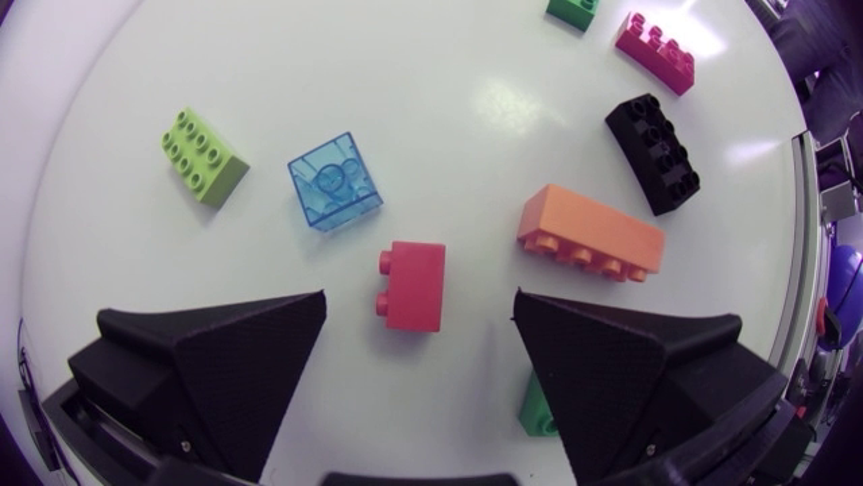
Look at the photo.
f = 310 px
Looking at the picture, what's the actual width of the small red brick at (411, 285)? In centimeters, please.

1.9cm

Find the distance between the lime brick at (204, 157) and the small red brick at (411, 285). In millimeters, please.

128mm

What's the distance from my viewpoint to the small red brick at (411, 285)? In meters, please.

0.105m

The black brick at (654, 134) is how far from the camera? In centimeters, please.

12.3cm

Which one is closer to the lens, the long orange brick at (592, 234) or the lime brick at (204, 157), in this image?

the long orange brick

